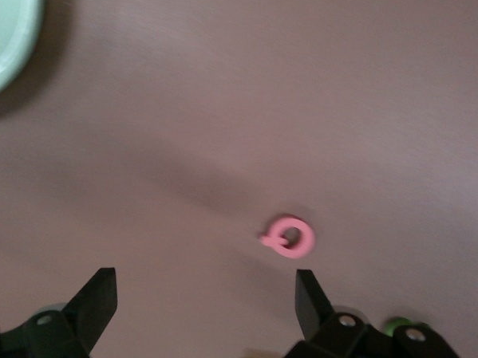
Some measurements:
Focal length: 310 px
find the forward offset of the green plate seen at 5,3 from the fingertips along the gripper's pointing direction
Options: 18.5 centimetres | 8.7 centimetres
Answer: 8.7 centimetres
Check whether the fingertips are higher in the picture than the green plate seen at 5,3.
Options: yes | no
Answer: no
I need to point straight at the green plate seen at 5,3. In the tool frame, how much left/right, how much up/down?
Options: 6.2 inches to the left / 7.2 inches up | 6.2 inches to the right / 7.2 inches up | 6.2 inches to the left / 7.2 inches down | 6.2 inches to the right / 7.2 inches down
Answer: 6.2 inches to the left / 7.2 inches up
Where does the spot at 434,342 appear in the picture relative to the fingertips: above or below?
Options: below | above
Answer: below
